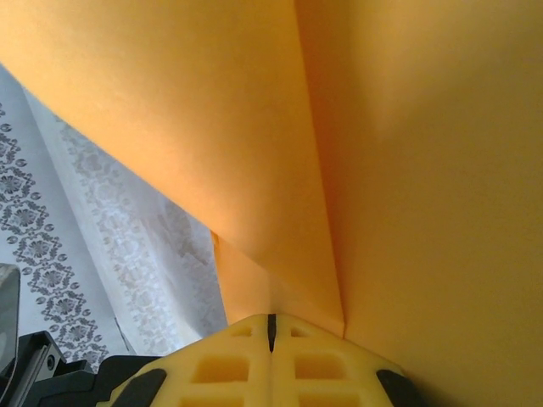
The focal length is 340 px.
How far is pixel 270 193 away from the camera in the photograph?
0.080 meters

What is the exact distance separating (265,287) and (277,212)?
2.6cm

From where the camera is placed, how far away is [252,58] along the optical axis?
6.9 cm

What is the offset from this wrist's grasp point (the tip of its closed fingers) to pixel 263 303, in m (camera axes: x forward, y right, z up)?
(0.006, -0.003, 0.007)

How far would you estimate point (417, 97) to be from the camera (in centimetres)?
5.3

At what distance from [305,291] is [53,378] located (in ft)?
0.348

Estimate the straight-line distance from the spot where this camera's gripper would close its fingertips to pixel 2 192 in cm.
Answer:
63.5

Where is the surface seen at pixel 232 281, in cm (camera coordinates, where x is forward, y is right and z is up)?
(10.8, -1.3, -2.4)

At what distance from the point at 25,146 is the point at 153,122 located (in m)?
0.618

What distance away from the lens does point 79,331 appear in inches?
24.69

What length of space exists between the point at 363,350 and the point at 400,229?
0.028 metres

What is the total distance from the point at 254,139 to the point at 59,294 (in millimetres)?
674

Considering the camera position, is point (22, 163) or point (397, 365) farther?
point (22, 163)

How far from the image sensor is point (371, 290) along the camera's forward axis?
0.232ft

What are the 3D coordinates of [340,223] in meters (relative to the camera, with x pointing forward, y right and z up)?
(0.073, 0.015, -0.004)

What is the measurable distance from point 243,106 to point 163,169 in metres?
0.027

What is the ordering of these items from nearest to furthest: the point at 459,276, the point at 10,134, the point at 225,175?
the point at 459,276
the point at 225,175
the point at 10,134

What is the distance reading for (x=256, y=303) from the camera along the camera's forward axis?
102mm

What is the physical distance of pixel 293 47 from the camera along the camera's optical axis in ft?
0.220

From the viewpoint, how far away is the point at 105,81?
7.4 cm

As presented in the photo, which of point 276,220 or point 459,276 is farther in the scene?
point 276,220

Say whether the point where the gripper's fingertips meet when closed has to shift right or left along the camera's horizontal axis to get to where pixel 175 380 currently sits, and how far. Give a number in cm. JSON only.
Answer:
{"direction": "left", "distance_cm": 1.8}

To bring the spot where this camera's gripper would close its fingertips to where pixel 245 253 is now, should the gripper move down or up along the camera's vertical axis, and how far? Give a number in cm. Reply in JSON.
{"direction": "up", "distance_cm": 2.3}

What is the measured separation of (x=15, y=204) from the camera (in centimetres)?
55.4

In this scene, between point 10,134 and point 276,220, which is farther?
point 10,134

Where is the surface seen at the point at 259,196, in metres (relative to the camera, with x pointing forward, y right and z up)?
(0.081, -0.003, 0.003)

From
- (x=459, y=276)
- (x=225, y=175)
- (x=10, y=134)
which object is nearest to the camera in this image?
(x=459, y=276)
